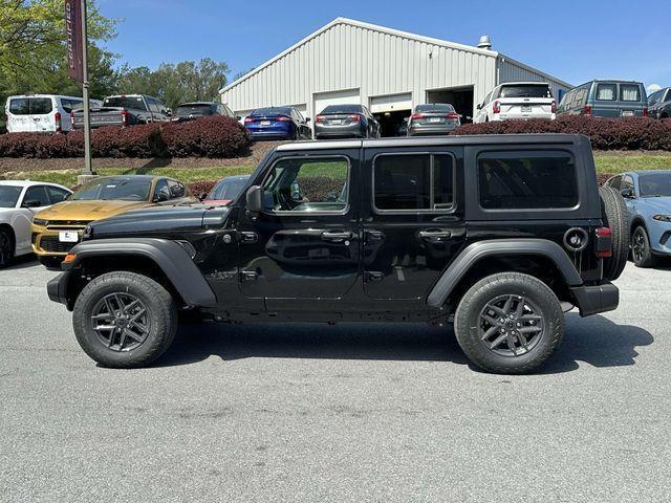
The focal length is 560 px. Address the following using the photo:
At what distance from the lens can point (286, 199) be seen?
16.1 feet

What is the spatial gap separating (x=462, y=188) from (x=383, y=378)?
5.63 feet

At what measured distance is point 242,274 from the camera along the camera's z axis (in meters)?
4.79

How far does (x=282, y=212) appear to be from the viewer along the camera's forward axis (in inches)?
187

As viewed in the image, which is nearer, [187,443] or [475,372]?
[187,443]

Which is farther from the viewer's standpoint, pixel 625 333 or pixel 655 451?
pixel 625 333

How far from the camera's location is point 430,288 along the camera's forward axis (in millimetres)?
4680

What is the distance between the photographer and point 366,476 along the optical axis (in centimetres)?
312

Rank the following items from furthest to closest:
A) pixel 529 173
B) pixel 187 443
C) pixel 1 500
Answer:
1. pixel 529 173
2. pixel 187 443
3. pixel 1 500

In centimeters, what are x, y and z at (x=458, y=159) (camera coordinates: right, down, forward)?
(103, -76, 465)

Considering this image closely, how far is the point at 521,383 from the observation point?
4.52 m

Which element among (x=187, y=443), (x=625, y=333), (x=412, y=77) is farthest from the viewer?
(x=412, y=77)

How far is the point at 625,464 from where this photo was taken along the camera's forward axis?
323 cm

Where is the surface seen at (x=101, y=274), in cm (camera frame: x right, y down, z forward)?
(-217, 21, 518)

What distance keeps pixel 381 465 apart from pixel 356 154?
2533 mm

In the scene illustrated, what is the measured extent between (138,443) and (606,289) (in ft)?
12.3

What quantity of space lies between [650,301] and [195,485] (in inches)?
256

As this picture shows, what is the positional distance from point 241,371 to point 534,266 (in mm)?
2664

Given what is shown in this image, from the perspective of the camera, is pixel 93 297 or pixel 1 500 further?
pixel 93 297

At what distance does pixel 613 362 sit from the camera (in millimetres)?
5000

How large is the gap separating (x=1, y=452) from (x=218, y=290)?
6.45 feet

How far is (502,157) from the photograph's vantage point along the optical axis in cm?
465

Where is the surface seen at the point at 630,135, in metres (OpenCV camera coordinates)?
(8.97, -3.52, 16.98)
